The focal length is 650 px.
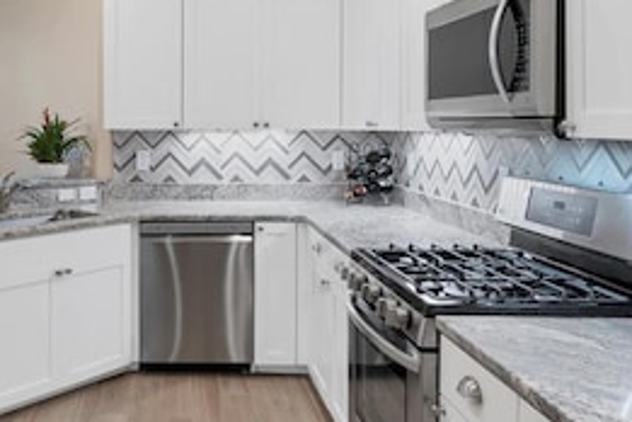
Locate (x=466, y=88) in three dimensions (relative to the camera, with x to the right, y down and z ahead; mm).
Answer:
(473, -426, 2346)

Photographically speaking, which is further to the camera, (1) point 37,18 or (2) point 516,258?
(1) point 37,18

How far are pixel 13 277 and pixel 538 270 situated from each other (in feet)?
6.91

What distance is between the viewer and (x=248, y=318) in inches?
142

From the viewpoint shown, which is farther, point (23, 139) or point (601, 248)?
point (23, 139)

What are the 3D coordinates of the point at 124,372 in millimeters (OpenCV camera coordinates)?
(-1069, 881, 3534)

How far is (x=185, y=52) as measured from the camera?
3.70 m

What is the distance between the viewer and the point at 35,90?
4.20m

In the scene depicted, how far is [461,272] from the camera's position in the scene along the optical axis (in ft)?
7.13

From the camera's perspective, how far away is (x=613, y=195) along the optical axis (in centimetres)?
211

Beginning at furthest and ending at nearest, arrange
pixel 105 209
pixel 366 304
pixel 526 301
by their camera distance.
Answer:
pixel 105 209
pixel 366 304
pixel 526 301

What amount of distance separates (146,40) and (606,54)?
261 centimetres

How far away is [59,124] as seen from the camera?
3.64m

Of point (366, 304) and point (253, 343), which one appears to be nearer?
point (366, 304)

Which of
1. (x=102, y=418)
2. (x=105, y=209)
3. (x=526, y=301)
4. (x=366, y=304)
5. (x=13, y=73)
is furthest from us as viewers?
(x=13, y=73)

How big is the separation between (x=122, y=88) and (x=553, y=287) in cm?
256

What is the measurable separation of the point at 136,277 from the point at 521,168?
6.34ft

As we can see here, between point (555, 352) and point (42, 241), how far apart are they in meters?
2.22

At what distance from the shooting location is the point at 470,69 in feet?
7.59

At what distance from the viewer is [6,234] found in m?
2.71

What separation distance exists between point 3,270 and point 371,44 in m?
2.19

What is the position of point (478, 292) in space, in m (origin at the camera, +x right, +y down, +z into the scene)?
(0.40, 0.20, 1.95)

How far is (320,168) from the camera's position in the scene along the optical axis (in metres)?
4.17
